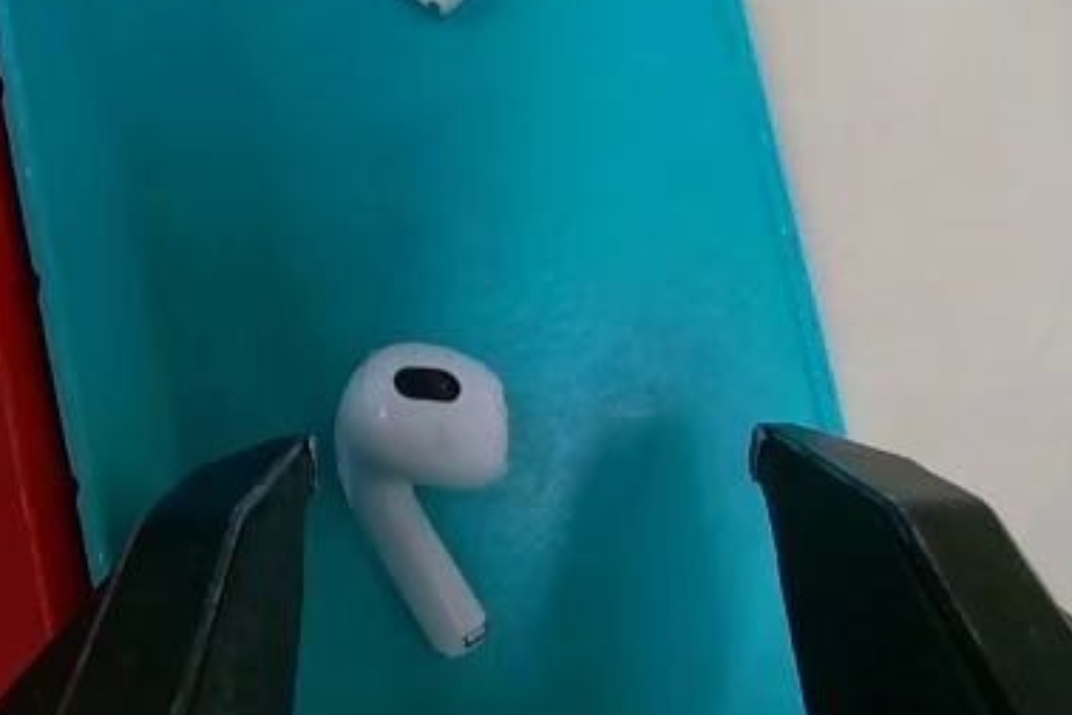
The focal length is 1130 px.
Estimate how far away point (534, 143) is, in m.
0.135
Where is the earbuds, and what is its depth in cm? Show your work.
Pixel: (418, 458)
Opposite edges: (421, 344), (421, 628)
Size in the image = 628 - 344 = 284 px
Physical size ≈ 2.9 cm
Distance = focal length · physical size / size in the image = 1130 · 2.9 / 284 = 11.5 cm
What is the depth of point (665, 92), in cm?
13.7
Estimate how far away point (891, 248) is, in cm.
13.6
